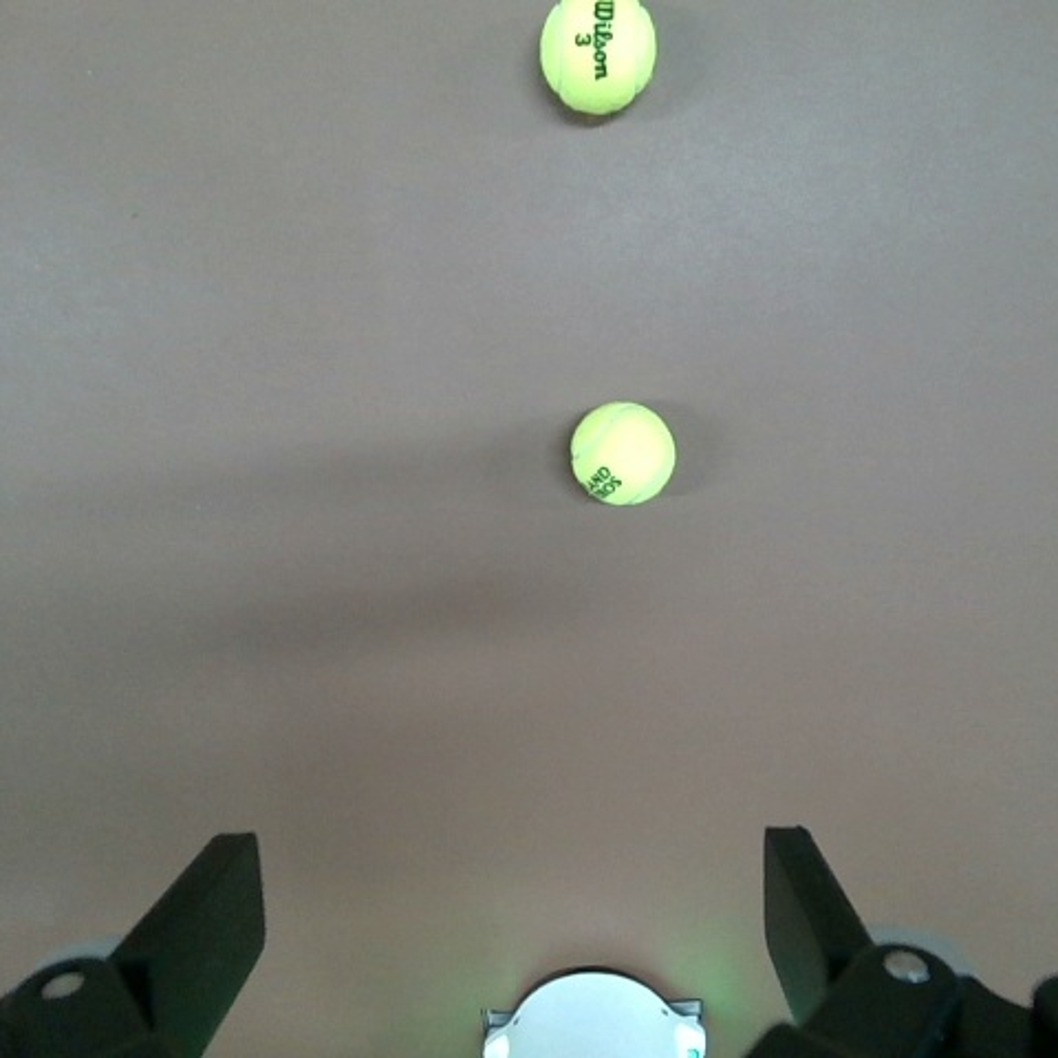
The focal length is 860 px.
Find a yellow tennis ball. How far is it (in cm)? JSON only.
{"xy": [596, 42], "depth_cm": 47.6}
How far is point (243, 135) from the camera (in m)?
0.55
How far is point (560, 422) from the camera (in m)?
0.59
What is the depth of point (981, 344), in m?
0.57
